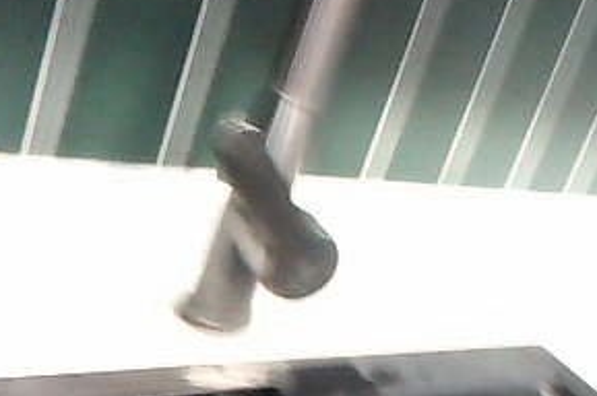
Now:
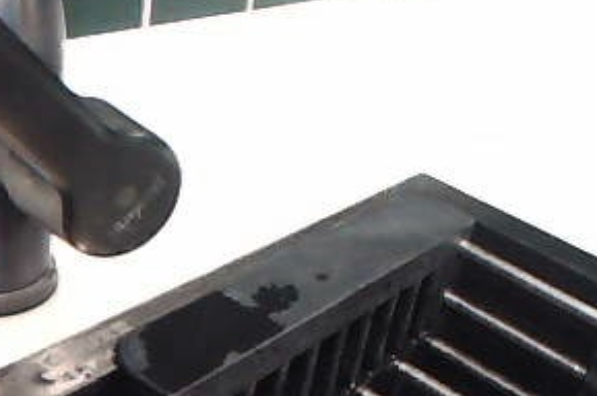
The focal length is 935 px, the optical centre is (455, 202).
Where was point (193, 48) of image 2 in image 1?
[390, 205]
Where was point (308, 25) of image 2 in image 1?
[485, 205]
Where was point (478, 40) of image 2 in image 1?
out of view
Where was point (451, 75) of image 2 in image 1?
[594, 277]
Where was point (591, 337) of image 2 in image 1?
out of view
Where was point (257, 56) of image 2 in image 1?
[436, 223]
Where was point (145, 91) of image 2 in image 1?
[349, 227]
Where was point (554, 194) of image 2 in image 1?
out of view
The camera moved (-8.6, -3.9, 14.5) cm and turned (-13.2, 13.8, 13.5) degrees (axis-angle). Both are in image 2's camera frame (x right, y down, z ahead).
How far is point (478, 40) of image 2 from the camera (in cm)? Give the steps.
In image 1: out of view, so can't triangulate
Depth by eye ≈ 77.9 cm
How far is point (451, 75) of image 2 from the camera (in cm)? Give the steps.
In image 1: (594, 277)
Lens distortion: small
Without the rotation = (594, 277) rotated by (13.2, -13.8, -13.5) degrees = (357, 53)
Parallax in x = 357 − 451 = -94 px
Pixels from centre = 357 − 455 = -98 px
Depth = (focal length × move right − pixels from centre × move ahead) ÷ parallax = (935 × (-8.6) − (-98) × 14.5) ÷ (-94) = (-8041 − (-1421)) ÷ (-94) = -6620 ÷ (-94) = 70.4 cm
